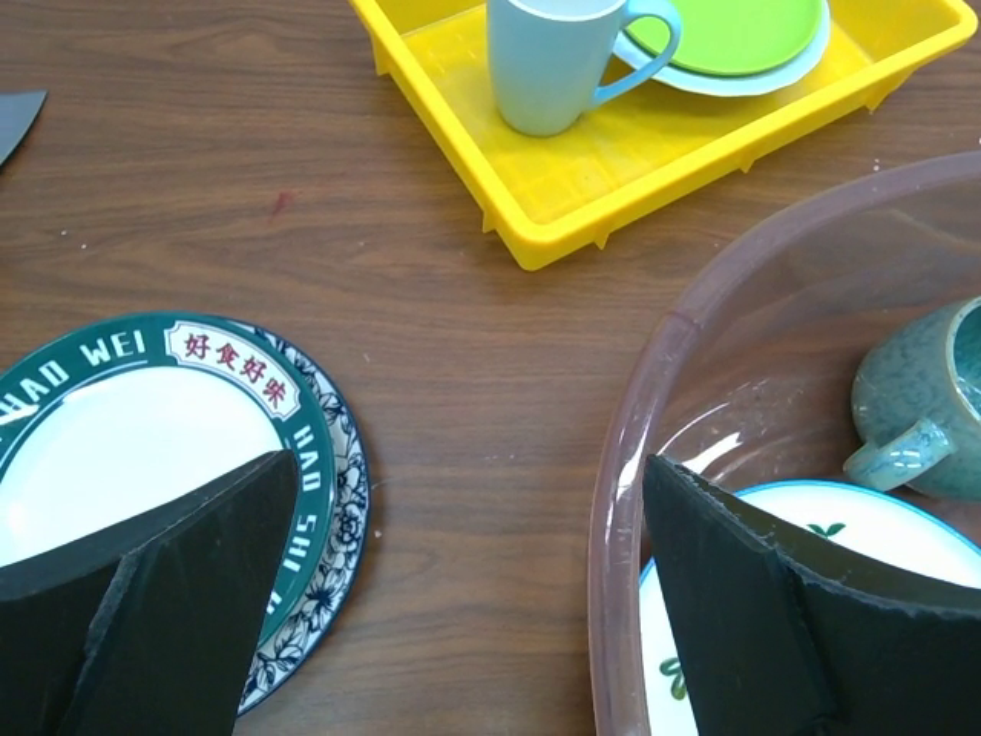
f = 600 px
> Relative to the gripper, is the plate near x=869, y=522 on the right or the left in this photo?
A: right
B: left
A
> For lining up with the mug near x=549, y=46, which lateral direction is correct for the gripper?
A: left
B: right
B
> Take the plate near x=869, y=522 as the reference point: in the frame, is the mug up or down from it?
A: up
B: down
A
